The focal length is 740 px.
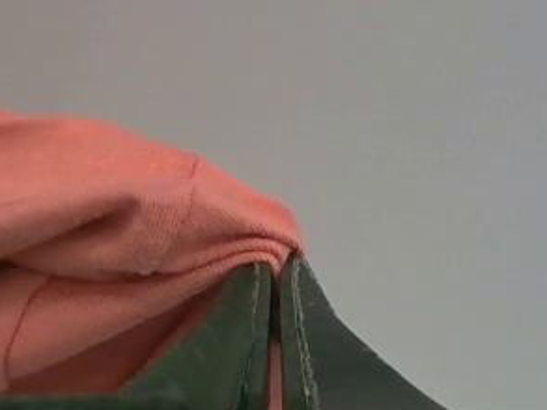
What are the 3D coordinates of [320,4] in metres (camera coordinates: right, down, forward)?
(0.018, -0.079, 0.289)

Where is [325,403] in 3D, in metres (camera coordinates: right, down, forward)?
(0.006, 0.022, 0.080)

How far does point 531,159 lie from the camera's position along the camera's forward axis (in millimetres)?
330

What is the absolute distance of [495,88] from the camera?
31.0 cm

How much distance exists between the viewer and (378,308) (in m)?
0.40

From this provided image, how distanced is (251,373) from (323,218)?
266 mm

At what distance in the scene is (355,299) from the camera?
393 millimetres

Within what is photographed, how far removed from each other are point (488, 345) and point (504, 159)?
0.13 meters

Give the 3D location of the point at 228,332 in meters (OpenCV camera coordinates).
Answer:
(-0.006, 0.018, 0.104)

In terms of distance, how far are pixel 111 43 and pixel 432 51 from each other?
132 millimetres

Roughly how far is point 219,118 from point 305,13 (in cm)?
6.2

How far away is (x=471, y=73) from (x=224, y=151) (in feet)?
0.37

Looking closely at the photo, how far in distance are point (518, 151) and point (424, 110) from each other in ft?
0.16

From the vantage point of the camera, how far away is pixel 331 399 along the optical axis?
81 mm

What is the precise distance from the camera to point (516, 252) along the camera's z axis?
365 mm

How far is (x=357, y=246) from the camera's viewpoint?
0.37m

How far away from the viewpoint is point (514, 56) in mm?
303

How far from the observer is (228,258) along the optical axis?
14.7cm
